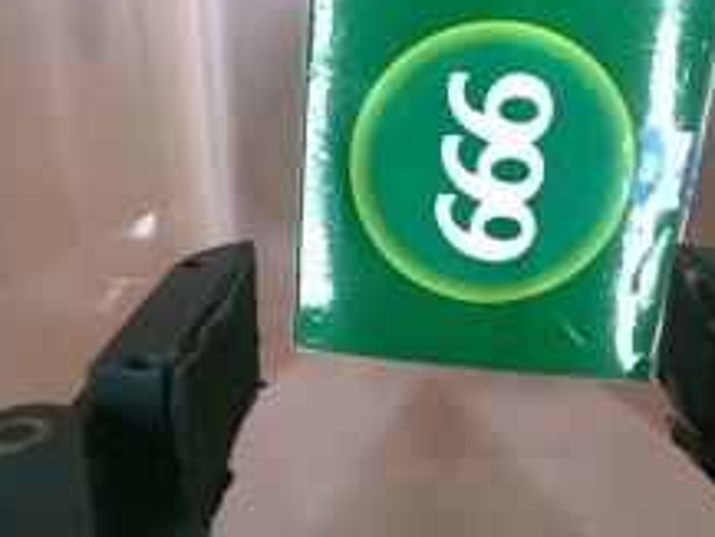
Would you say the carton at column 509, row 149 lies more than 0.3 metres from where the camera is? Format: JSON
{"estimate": false}
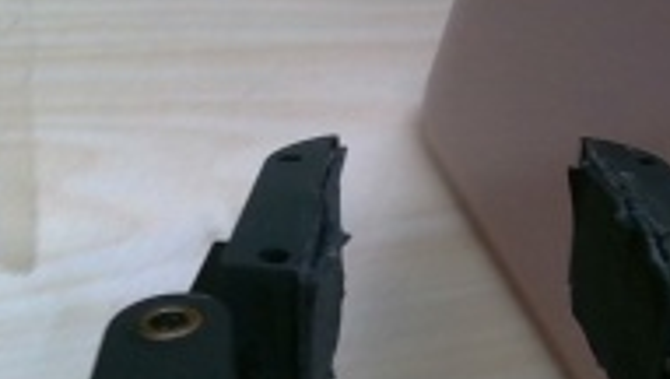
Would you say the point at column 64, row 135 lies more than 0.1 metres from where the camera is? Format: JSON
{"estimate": true}
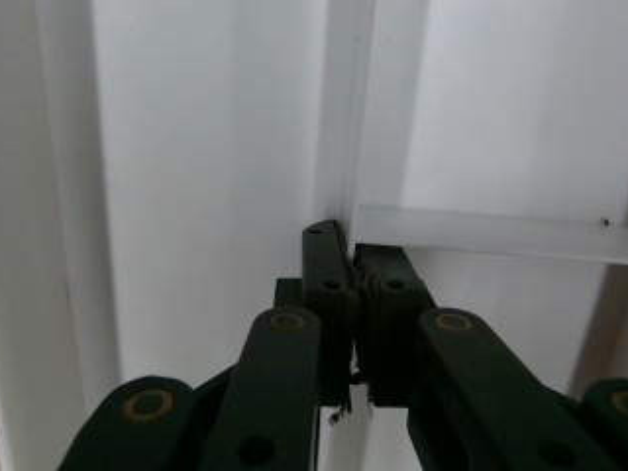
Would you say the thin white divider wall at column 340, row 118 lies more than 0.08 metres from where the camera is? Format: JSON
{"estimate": true}
